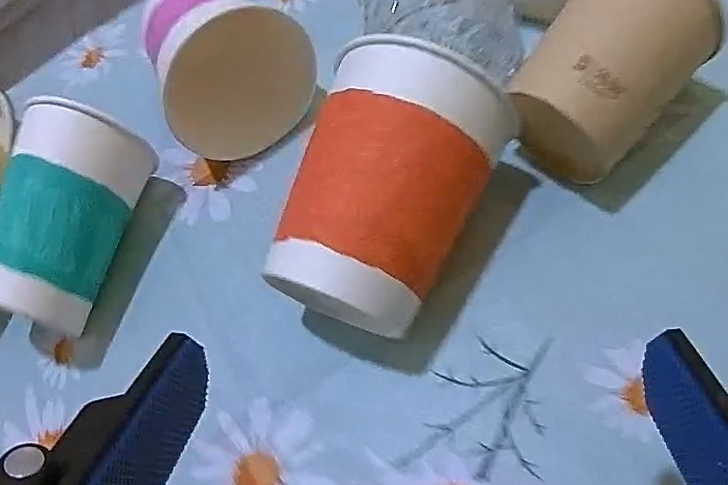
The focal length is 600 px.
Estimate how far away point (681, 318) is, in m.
0.208
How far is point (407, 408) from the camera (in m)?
0.206
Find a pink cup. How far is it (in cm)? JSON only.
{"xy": [231, 62], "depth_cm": 24.7}
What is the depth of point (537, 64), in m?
0.221
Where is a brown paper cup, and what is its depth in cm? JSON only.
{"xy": [640, 22], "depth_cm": 21.5}
